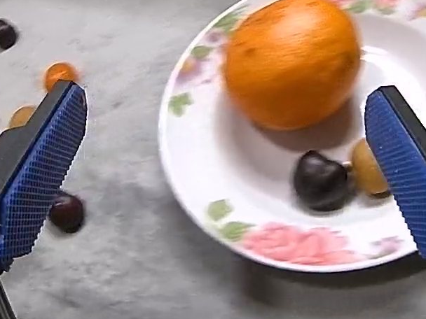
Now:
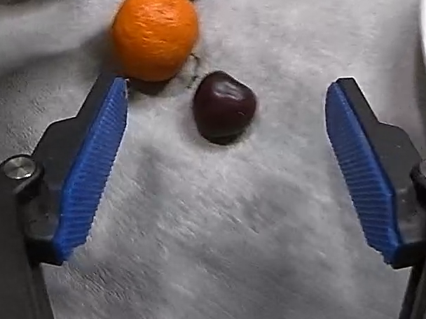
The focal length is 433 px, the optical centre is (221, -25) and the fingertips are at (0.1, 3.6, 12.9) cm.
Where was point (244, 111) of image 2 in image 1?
[75, 210]
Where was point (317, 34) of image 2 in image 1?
[120, 147]
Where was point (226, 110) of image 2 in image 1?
[63, 212]
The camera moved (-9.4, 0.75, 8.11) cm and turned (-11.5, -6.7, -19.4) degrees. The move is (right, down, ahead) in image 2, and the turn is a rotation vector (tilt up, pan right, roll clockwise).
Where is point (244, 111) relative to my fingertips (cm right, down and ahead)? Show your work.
Match in image 1: (75, 210)
Lens distortion: too large to triangulate
Depth by eye: about 14.4 cm
Right of the camera: about 0.8 cm
Down from the camera: about 4.7 cm
From the fingertips = (right, down, depth) - fingertips = (0.8, 4.7, 14.4) - (0.1, 3.6, 12.9) = (0.7, 1.1, 1.5) cm
Would the fingertips close on that exact spot? maybe
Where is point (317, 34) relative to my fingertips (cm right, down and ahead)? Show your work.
Match in image 1: (120, 147)
Lens distortion: too large to triangulate
Depth by eye: about 17.6 cm
Right of the camera = (x - centre x) * depth / focal length = (317 - 221) * 17.6 / 433 = 3.9 cm
Down from the camera = (y - centre y) * depth / focal length = (34 - (-25)) * 17.6 / 433 = 2.4 cm
From the fingertips = (right, down, depth) - fingertips = (3.9, 2.4, 17.6) - (0.1, 3.6, 12.9) = (3.8, -1.2, 4.7) cm
Would the fingertips close on that exact spot? no
